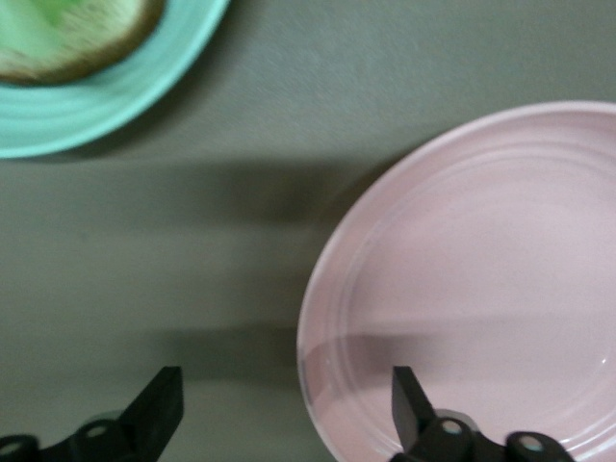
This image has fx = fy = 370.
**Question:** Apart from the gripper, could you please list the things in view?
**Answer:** A pink plate and a teal plate holding a bread-like slice with something green on it are on a grey surface.

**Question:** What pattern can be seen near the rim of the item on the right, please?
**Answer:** Concentric curved ridges

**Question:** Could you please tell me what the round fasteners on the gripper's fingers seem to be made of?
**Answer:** Shiny metal

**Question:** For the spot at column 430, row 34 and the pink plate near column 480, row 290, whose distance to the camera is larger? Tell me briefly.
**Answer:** Probably the pink plate near column 480, row 290.

